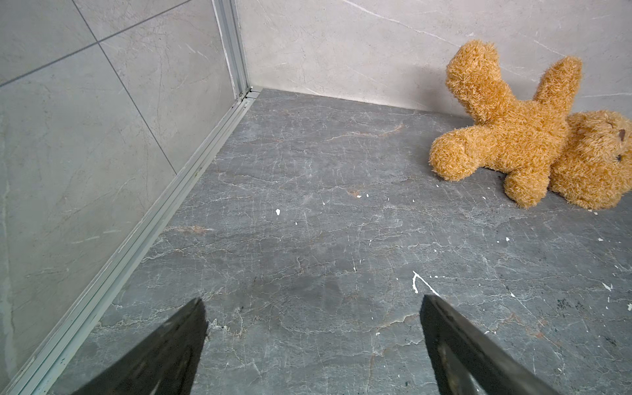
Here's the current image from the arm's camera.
lateral move to align with the brown teddy bear located at (516, 136): 31.3 centimetres right.
viewer distance to the brown teddy bear located at (516, 136): 34.2 centimetres.
